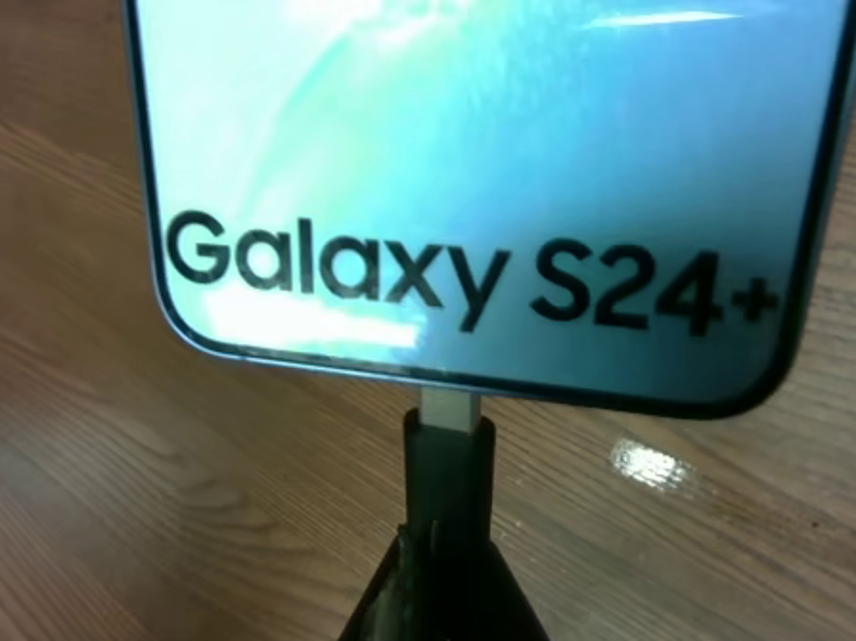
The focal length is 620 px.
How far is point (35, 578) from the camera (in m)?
0.482
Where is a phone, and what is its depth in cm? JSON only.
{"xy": [487, 192], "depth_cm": 6.4}
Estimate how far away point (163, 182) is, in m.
0.070
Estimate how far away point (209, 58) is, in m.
0.065
